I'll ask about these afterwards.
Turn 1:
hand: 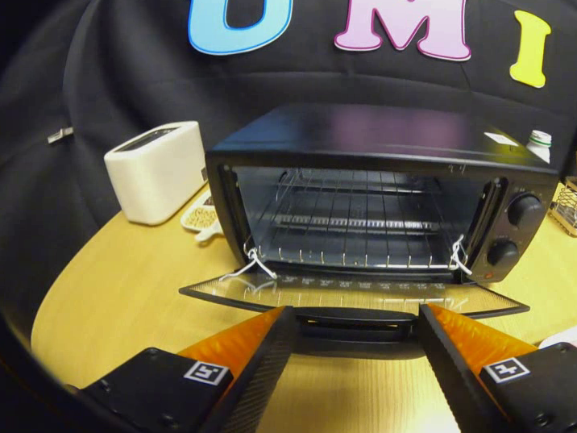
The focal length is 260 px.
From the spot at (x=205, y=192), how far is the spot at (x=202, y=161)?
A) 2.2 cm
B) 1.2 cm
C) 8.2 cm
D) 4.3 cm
C
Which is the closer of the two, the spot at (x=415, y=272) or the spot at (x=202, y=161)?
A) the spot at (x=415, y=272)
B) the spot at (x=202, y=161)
A
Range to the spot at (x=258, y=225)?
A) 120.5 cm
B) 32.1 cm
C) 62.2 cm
B
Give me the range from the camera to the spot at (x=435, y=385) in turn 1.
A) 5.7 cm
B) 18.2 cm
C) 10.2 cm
B
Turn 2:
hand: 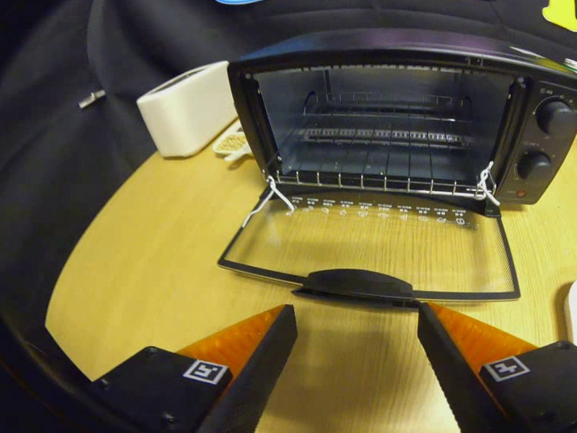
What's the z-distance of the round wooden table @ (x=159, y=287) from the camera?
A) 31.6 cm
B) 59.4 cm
A
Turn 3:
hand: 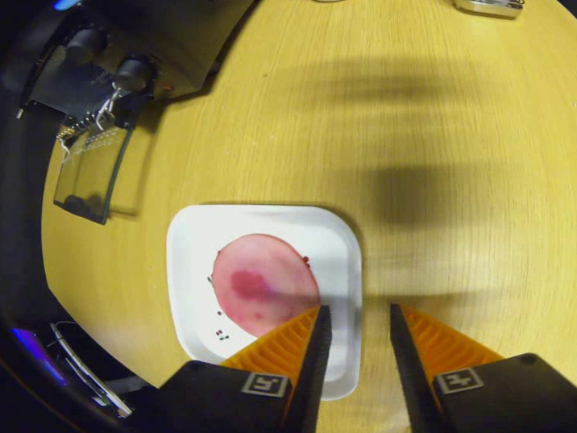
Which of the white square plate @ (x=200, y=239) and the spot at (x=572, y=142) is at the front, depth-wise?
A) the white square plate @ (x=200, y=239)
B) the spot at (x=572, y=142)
B
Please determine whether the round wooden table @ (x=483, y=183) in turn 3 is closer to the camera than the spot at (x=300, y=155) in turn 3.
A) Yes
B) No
A
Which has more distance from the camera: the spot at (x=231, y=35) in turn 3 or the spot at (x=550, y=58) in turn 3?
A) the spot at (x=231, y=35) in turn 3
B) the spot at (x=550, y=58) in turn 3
A
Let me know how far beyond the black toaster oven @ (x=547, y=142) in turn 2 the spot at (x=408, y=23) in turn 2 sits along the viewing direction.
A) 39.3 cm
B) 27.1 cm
B
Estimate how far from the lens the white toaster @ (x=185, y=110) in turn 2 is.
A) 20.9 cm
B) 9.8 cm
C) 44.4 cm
C
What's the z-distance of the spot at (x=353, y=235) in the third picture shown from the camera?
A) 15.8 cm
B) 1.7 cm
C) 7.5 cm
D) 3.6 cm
A
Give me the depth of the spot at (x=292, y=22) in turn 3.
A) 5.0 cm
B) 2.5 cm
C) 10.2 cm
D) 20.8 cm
D
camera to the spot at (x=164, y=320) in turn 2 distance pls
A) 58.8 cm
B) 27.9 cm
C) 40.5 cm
B
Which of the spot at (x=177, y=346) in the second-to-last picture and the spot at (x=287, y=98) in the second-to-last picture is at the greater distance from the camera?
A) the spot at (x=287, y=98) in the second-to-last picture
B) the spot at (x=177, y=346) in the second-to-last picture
A
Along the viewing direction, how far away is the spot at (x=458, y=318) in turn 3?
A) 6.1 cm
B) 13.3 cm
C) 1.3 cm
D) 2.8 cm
B
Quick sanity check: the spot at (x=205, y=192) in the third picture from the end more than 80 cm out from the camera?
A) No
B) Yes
A
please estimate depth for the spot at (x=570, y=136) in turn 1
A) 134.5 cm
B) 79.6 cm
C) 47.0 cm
C
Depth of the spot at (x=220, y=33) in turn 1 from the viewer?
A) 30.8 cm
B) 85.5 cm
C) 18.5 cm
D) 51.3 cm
D
